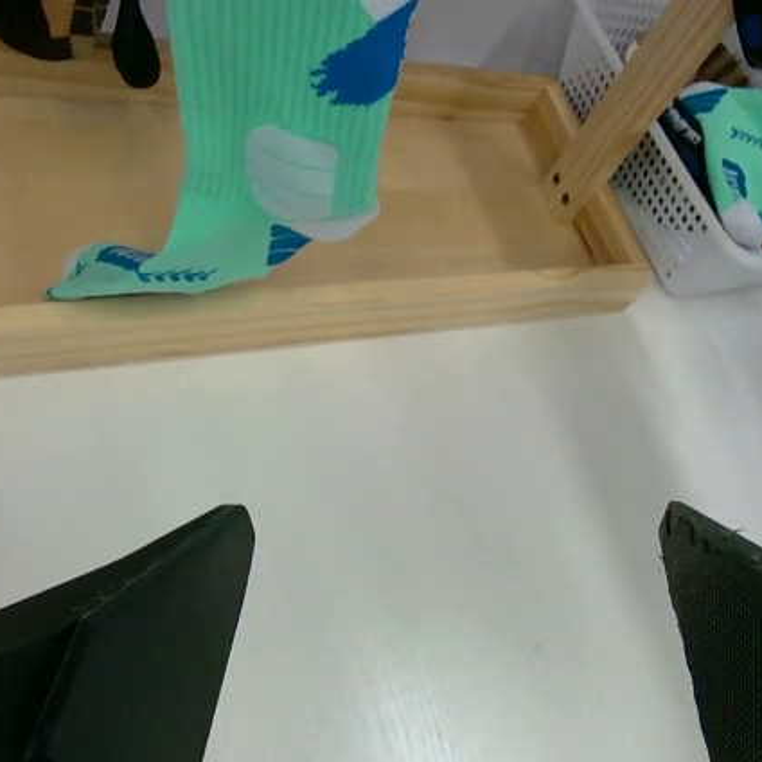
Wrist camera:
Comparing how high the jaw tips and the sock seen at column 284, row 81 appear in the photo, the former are lower.
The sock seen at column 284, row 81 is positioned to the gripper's left.
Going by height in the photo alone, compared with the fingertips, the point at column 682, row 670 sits lower.
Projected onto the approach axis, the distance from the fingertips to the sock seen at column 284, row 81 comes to 19.2 cm.
